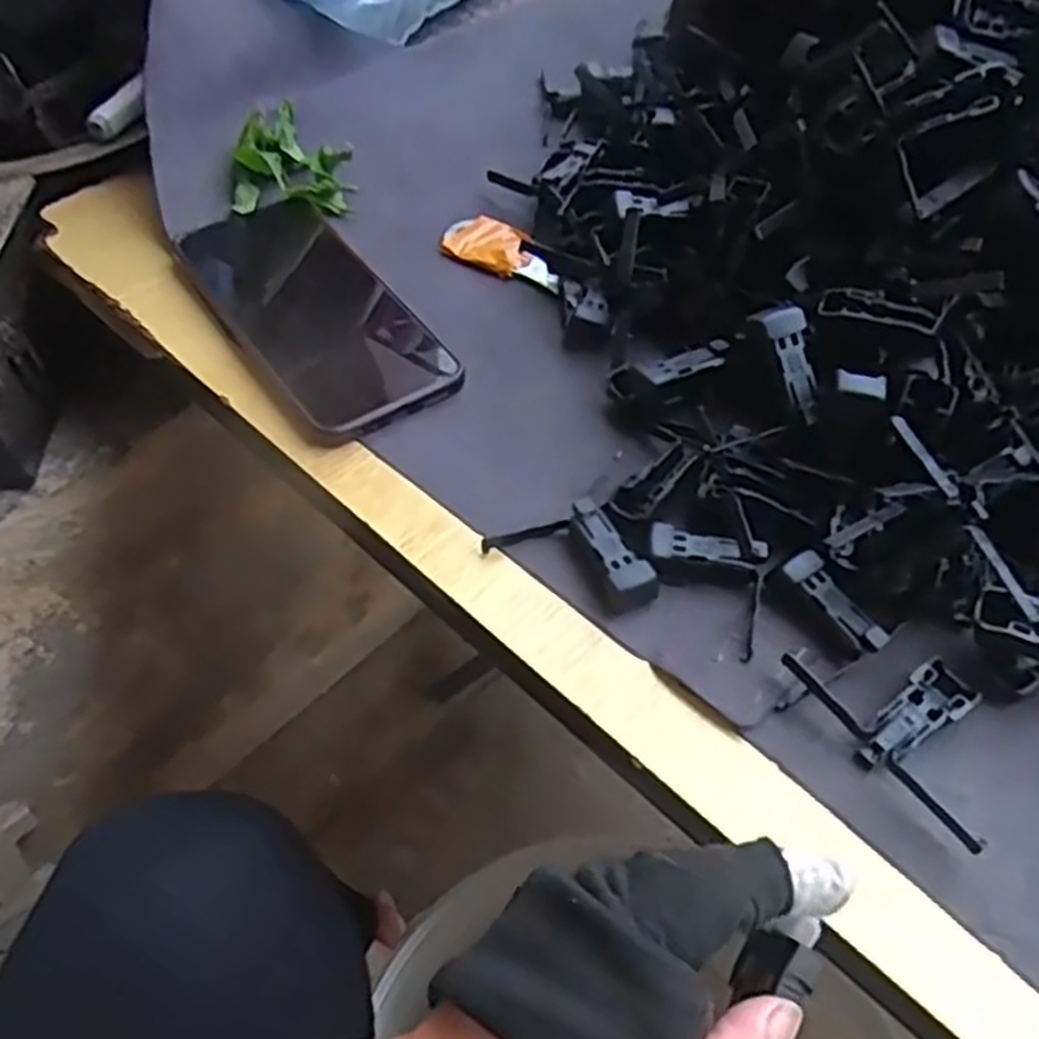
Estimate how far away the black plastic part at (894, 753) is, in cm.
32.2
